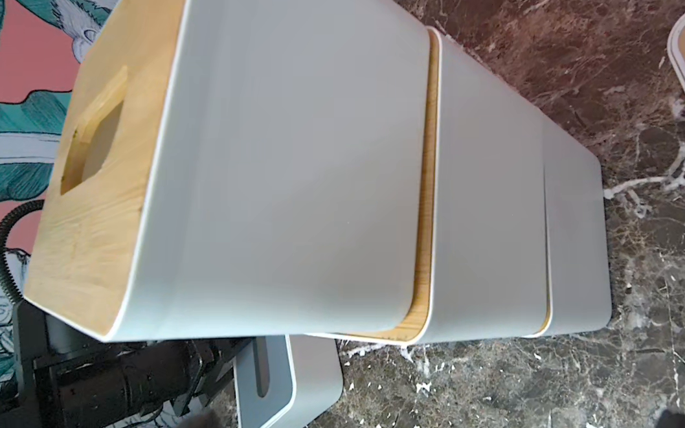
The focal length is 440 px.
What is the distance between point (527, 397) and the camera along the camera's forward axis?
315 mm

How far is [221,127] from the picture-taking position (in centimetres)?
12.4

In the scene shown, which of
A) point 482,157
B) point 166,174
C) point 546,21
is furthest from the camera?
point 546,21

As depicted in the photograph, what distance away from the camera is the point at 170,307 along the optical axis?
0.117 meters

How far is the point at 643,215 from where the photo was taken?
26.2 centimetres

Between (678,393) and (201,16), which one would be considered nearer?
(201,16)

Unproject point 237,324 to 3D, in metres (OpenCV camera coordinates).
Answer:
(-0.027, 0.028, 0.131)

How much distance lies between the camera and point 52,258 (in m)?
0.218

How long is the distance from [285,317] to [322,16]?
3.59 inches

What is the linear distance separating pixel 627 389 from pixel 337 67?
0.265 meters

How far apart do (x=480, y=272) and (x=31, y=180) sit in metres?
0.728

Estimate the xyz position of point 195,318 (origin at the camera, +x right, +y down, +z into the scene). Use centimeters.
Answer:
(-3.5, 2.4, 12.2)

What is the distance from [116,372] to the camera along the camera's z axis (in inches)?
18.27

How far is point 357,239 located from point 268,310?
3.5 centimetres

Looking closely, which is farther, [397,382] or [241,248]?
[397,382]

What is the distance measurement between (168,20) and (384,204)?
0.274 ft

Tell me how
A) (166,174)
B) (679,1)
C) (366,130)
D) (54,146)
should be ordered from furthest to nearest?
(54,146), (679,1), (366,130), (166,174)

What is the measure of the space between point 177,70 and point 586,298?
0.242m

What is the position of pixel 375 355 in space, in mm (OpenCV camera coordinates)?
(38, 136, 461)

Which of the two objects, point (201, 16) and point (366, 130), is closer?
point (201, 16)

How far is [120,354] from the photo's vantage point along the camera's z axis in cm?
47.3

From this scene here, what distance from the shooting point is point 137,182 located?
122 mm

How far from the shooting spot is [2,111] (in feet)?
2.321
